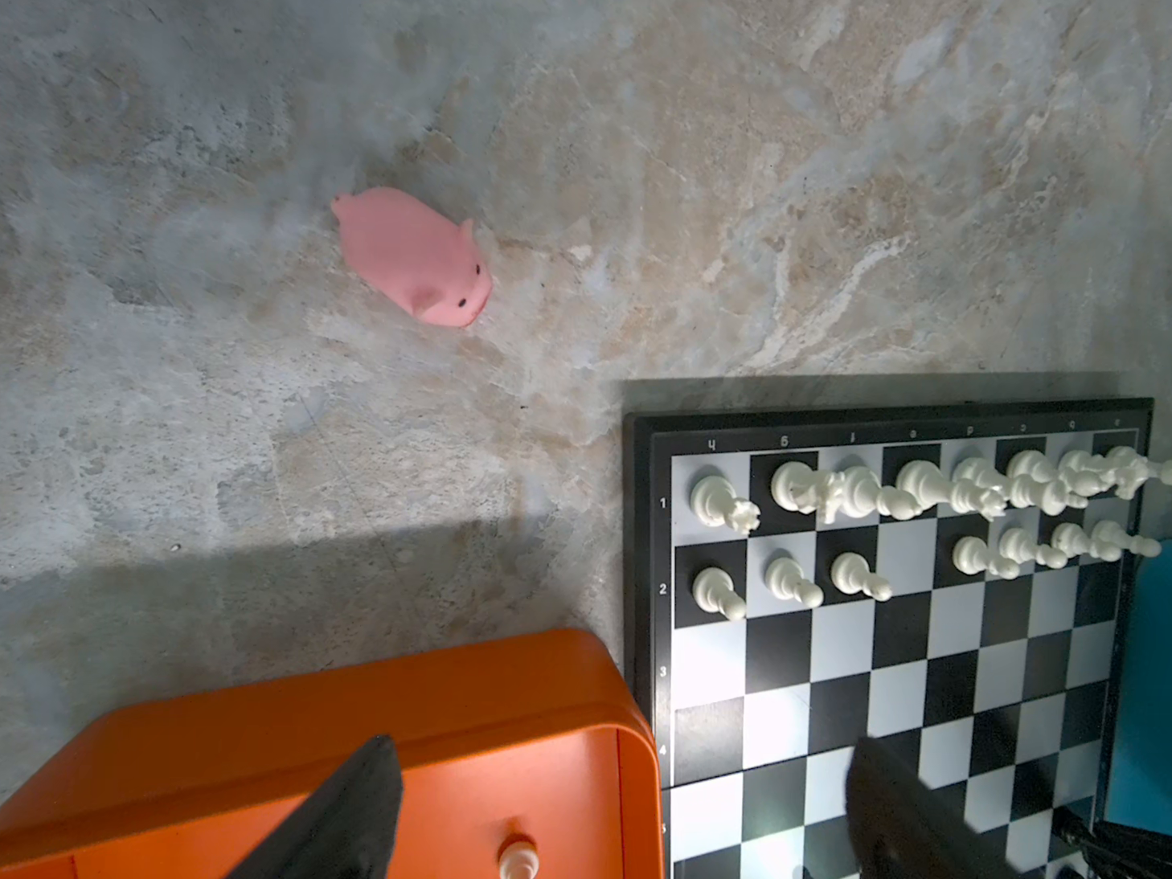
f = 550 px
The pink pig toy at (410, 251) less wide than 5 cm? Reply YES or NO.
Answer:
YES.
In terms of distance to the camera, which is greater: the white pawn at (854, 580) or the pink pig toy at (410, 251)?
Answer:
The white pawn.
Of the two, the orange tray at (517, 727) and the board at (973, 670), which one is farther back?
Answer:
The board, it's more distant.
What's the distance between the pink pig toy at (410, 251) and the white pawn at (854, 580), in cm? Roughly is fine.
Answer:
Best guess: 20 cm.
